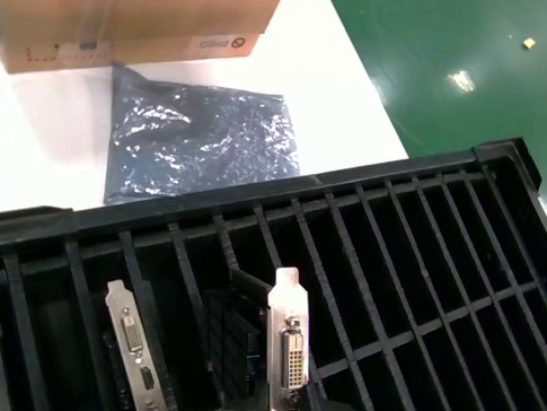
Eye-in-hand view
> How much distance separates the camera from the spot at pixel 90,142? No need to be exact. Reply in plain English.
The spot at pixel 90,142 is at a depth of 0.48 metres.
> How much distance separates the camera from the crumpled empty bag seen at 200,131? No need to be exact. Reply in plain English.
The crumpled empty bag seen at 200,131 is at a depth of 0.53 metres.
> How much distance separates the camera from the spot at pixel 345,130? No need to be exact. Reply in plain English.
The spot at pixel 345,130 is at a depth of 0.65 metres.
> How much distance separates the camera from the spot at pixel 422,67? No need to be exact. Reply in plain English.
The spot at pixel 422,67 is at a depth of 1.93 metres.
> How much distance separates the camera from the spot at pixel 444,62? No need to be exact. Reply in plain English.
The spot at pixel 444,62 is at a depth of 2.01 metres.
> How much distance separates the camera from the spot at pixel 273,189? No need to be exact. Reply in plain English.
The spot at pixel 273,189 is at a depth of 0.38 metres.
